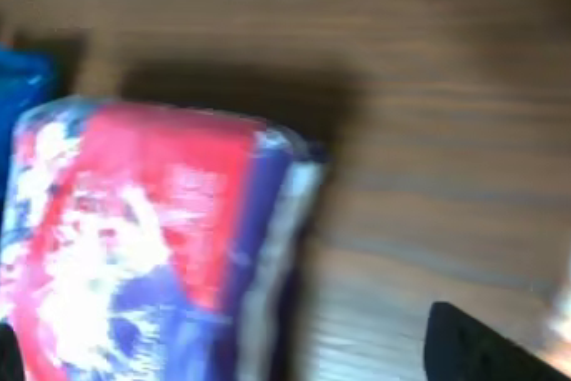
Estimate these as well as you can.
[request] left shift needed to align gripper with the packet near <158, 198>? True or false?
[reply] True.
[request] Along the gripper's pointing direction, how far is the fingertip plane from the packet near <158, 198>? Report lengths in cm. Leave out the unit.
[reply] 9.8
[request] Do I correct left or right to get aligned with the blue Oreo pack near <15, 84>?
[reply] left
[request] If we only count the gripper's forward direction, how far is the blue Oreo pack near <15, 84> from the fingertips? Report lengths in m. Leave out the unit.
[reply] 0.192
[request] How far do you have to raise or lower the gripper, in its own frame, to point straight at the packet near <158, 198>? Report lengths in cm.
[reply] 2.1 down
